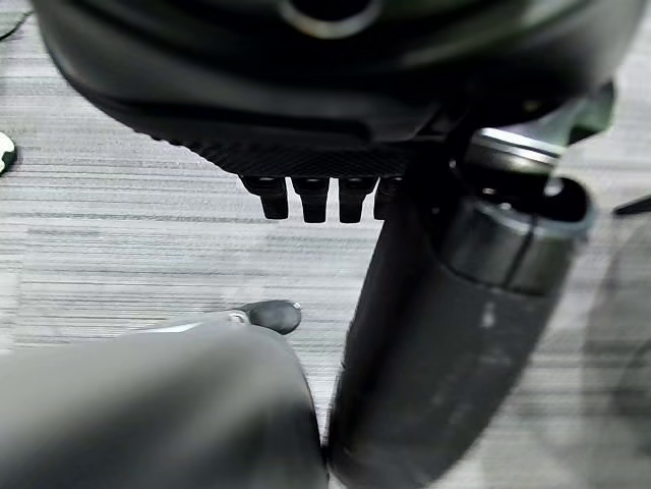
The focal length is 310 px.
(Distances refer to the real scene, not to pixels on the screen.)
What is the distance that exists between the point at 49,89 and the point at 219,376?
2.812 feet

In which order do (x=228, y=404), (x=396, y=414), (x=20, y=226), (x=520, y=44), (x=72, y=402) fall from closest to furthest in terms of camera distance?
(x=520, y=44) < (x=396, y=414) < (x=72, y=402) < (x=228, y=404) < (x=20, y=226)

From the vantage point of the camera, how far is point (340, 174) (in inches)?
3.61

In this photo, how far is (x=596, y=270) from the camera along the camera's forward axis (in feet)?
2.062

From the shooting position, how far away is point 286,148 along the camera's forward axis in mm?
74

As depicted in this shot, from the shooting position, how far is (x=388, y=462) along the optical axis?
80 mm

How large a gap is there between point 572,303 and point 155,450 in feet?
2.416

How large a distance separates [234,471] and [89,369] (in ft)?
0.232

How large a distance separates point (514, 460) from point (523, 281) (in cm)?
69.5

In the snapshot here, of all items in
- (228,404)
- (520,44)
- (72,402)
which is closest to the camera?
(520,44)

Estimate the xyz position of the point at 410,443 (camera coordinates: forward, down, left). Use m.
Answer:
(0.073, 0.044, -0.016)

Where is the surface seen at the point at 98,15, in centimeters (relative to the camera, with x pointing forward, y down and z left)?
(4.3, -3.4, 3.4)

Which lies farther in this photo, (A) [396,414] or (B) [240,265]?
(B) [240,265]

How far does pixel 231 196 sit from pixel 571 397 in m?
0.765

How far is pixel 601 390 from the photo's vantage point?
590mm

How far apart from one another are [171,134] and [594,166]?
0.859 meters

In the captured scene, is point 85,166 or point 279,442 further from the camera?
point 85,166

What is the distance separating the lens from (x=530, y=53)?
0.137 feet

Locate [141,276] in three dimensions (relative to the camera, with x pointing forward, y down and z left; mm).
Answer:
(585, 38, 376)

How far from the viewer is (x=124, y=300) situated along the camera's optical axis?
577 millimetres

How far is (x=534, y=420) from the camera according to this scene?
1.889 ft

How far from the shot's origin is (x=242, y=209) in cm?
61.6

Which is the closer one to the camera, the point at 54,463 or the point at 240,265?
the point at 54,463
